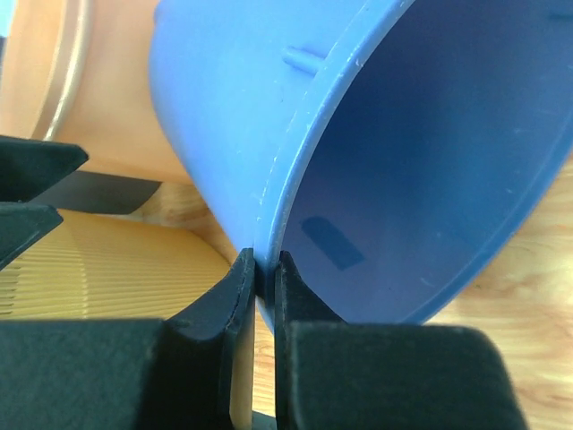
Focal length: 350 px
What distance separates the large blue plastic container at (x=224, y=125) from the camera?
The large blue plastic container at (x=224, y=125) sits about 15.1 cm away.
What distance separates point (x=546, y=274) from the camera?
Point (x=546, y=274) sits about 25.7 cm away.
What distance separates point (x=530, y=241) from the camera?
Point (x=530, y=241) sits about 26.5 cm away.
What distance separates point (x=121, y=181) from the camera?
Point (x=121, y=181) sits about 57.5 cm away.
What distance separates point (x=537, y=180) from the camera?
Point (x=537, y=180) sits about 22.2 cm away.
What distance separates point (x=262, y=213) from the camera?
Point (x=262, y=213) sits about 11.8 cm away.
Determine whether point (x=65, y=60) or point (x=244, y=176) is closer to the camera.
Point (x=244, y=176) is closest.
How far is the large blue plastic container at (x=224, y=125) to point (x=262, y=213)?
Straight line: 5.3 cm.
